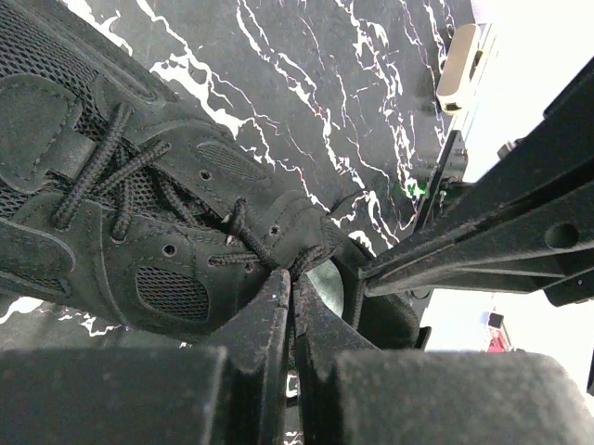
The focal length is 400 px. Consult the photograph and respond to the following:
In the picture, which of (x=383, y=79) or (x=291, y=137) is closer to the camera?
(x=291, y=137)

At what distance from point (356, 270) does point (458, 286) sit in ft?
0.151

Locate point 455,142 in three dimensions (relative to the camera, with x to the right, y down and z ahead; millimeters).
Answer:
(206, -104, 522)

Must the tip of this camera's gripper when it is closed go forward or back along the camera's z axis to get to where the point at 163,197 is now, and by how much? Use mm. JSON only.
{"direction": "back", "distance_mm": 26}

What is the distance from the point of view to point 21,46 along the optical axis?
3.92 inches

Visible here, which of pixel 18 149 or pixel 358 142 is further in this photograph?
pixel 358 142

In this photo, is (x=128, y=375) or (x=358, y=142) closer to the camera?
(x=128, y=375)

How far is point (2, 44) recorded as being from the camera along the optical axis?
97 mm

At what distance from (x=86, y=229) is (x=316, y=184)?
0.708ft

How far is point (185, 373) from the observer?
0.105 ft

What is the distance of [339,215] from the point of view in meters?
0.344

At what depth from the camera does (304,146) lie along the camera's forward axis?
11.66 inches

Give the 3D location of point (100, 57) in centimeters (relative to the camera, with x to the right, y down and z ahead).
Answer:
(-6.0, -5.0, 12.1)

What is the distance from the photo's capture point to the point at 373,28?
0.349 meters

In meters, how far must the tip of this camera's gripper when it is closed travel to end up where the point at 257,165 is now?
0.045

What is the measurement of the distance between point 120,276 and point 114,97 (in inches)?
2.11

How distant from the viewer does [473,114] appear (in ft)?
1.907

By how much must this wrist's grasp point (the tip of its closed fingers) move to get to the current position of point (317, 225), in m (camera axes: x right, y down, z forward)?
(0.011, -0.018, 0.011)

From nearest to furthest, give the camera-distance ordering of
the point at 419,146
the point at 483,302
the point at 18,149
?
the point at 18,149 < the point at 419,146 < the point at 483,302

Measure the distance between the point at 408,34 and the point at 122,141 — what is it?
36.6 centimetres

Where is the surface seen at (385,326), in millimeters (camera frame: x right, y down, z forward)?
(46, 55, 210)

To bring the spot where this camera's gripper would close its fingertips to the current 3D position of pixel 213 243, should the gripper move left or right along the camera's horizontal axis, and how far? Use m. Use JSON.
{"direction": "left", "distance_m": 0.025}

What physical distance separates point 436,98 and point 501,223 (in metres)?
0.376

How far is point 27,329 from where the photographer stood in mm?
168

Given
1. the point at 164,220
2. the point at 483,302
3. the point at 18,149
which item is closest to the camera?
the point at 18,149

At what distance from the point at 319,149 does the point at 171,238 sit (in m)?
0.204

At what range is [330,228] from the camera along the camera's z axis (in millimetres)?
173
